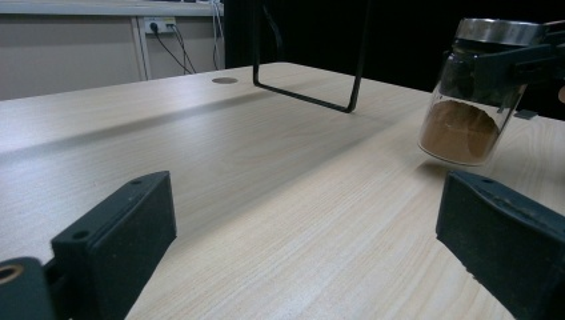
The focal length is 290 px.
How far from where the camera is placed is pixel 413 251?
0.184 m

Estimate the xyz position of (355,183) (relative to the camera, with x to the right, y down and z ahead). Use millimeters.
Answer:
(63, 20, 251)

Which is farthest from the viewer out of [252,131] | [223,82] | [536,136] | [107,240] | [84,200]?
[223,82]

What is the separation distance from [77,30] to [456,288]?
1668 millimetres

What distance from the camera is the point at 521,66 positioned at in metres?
0.188

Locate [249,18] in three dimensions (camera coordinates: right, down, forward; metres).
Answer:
(-0.161, -0.707, 1.436)

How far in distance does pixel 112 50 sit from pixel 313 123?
146.3 centimetres

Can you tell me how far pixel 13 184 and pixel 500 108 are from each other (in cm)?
38.9

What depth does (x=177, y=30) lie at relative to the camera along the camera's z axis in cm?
161.8

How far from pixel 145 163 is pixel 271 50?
1.386m

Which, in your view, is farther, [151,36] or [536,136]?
[151,36]

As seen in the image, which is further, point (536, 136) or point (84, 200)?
point (536, 136)

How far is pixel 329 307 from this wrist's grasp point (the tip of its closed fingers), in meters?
0.077

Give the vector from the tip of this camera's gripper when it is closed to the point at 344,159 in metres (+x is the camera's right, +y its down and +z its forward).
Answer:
(0.053, -0.008, 0.176)

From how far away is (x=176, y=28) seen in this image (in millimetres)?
1610

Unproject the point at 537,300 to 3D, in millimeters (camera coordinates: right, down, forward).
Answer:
(54, 30, 61)

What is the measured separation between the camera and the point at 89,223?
0.055 metres

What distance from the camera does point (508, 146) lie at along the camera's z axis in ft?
1.113

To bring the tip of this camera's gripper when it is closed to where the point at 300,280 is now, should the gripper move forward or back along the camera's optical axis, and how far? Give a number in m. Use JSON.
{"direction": "forward", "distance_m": 0.047}

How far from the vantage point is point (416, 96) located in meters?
0.506

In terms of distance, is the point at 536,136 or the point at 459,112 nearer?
the point at 459,112

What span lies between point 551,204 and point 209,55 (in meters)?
1.847

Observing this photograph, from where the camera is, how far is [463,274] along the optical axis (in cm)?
16.9

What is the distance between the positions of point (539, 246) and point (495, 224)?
1.0 cm

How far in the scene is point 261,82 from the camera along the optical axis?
21.51 inches

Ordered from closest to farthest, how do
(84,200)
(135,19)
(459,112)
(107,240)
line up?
(107,240) → (84,200) → (459,112) → (135,19)

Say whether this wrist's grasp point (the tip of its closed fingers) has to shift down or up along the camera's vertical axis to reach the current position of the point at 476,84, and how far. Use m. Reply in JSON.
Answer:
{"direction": "up", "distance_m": 0.061}
